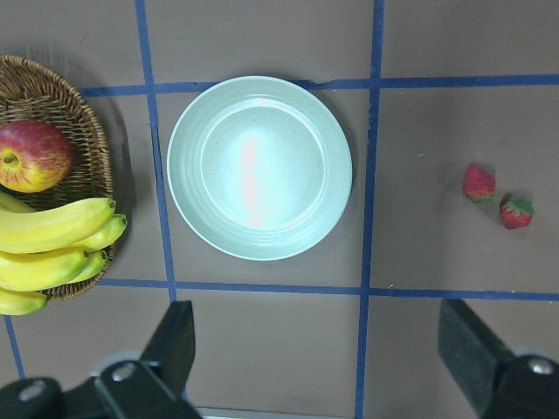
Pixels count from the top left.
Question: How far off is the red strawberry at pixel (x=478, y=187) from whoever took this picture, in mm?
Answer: Looks like 408 mm.

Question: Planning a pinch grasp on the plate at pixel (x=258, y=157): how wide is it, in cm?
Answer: Looks like 19.6 cm.

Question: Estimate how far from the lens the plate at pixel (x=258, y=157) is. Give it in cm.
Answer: Roughly 44.4 cm.

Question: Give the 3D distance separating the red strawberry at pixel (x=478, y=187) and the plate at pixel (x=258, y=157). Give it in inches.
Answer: Straight line: 8.9 in.

